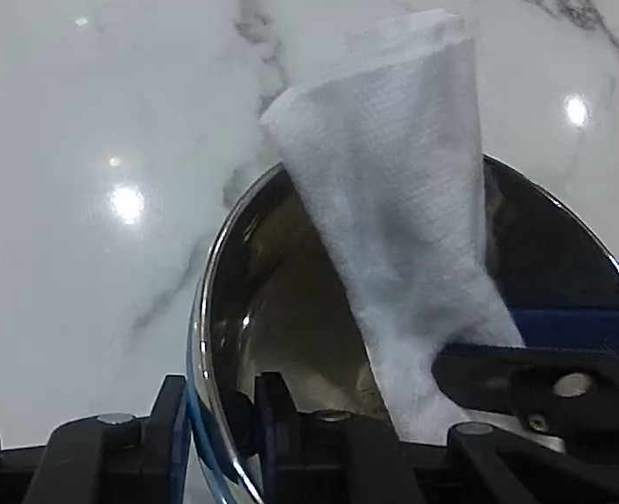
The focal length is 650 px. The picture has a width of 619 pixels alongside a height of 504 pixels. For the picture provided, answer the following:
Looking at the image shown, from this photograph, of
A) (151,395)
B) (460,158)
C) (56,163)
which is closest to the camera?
(460,158)

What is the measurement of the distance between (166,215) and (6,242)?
63 millimetres

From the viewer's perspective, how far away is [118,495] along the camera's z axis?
0.10m

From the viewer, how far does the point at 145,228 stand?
0.24 metres

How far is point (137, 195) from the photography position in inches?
9.74

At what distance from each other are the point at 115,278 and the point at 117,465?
13.7cm

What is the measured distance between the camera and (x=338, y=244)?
0.16m

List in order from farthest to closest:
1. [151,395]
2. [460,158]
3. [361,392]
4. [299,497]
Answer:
[151,395] > [361,392] > [460,158] > [299,497]

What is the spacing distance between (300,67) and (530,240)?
0.15 metres

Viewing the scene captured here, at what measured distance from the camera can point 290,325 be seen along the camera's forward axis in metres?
0.16

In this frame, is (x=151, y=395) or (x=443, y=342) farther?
(x=151, y=395)

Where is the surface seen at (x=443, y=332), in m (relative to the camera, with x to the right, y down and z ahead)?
(0.034, 0.020, 0.164)

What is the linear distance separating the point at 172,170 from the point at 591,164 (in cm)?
19.3

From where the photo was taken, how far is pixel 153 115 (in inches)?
10.57

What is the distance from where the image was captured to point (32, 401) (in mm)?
201

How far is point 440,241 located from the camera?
0.15 m

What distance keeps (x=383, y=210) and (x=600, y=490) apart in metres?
0.09

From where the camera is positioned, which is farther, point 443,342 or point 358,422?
point 443,342

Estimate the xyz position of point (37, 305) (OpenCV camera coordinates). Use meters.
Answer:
(-0.097, 0.020, 0.219)

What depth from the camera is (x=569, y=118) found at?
304 mm

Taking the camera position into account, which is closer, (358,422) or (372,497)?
(372,497)

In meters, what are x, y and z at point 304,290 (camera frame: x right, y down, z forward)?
(-0.001, 0.010, 0.167)

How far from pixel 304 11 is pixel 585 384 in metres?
0.25
